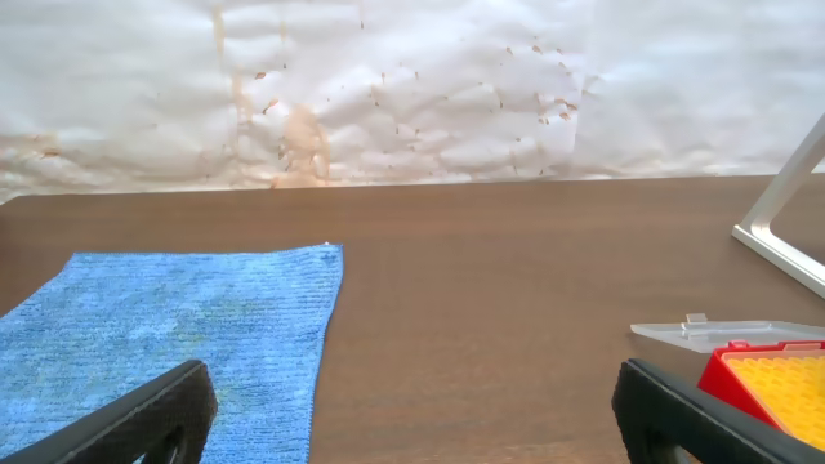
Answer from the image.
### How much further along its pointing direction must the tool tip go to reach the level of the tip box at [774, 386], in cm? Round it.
approx. 13 cm

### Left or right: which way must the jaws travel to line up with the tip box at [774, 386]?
right

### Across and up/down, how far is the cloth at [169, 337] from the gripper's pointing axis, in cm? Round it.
21 cm left / 16 cm down

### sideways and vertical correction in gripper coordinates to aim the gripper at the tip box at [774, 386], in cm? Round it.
22 cm right / 12 cm down

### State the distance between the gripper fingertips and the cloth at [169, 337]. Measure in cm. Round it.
approx. 32 cm

